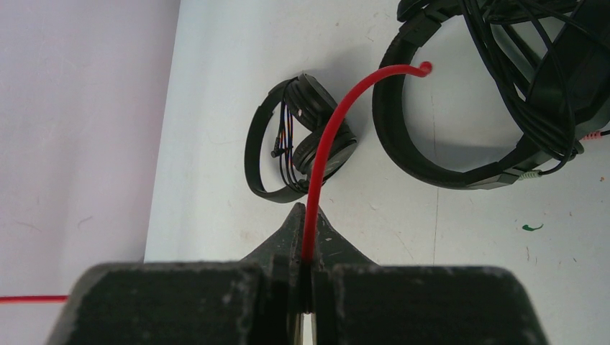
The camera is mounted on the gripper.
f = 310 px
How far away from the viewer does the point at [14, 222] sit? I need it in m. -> I'd say 0.629 m.
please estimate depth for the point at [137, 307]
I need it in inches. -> Estimated at 1.2 in.
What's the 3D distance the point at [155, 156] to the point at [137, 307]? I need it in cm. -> Just about 86.7 cm.
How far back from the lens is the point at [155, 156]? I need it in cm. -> Approximately 80.9 cm.
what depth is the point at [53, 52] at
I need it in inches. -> Looks like 25.4 in.
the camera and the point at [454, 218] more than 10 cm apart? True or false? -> true
